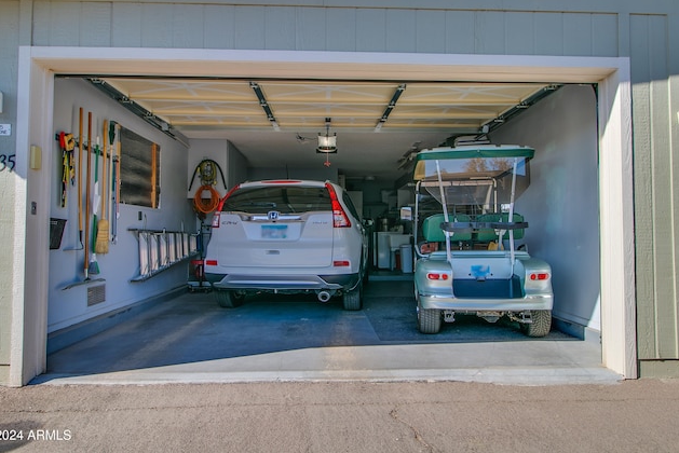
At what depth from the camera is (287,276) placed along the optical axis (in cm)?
505

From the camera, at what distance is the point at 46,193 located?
11.2 ft

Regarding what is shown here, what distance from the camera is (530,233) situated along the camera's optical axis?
5835mm

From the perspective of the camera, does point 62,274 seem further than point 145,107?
No

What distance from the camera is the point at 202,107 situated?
5773 millimetres

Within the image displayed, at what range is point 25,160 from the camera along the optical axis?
3207 mm

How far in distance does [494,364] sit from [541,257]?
2434 millimetres

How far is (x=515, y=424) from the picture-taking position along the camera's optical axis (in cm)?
264

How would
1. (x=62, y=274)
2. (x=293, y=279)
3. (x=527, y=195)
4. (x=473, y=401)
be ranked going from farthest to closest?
(x=527, y=195) > (x=293, y=279) > (x=62, y=274) > (x=473, y=401)

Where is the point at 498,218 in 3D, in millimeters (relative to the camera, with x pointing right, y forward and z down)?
(1849, 4928, -95)

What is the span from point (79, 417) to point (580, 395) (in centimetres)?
344

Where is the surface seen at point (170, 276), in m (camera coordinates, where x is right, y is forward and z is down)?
(-2.82, 7.03, 0.83)

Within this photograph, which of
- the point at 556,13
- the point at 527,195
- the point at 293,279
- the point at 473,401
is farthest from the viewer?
the point at 527,195

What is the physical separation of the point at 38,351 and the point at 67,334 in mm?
867

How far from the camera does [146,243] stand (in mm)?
5880

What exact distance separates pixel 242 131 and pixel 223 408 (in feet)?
17.3

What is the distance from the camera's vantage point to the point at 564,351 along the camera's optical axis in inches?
158

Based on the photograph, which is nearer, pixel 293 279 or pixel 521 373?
pixel 521 373

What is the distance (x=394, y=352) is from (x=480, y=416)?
50.3 inches

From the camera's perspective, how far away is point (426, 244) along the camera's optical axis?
5.51 m

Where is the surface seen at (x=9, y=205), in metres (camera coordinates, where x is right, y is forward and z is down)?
(-2.51, 3.21, -0.16)

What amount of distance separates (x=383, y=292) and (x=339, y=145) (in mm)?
3064

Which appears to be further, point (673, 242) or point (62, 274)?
point (62, 274)
